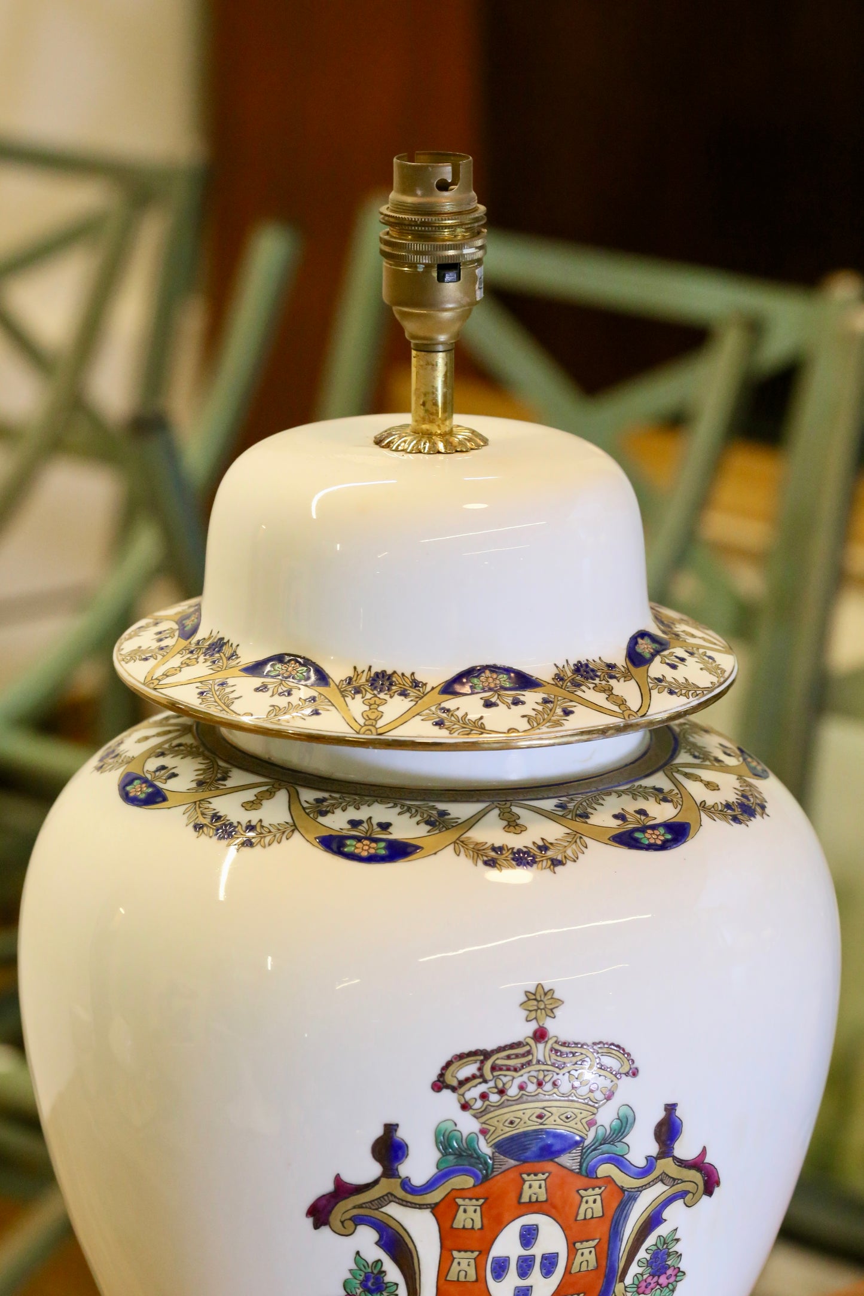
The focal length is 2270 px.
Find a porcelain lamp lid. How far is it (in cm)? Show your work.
Pixel: (426, 596)
Edge pixels: (126, 633), (732, 653)
Apparent size = √((732 - 126)² + (653 - 633)²) = 606 px
True size ≈ 16.0 cm
Depth = focal length × true size / apparent size = 2270 × 16.0 / 606 = 59.9 cm
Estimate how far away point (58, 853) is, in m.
0.621
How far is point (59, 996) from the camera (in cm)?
60.5
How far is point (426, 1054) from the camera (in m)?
0.560
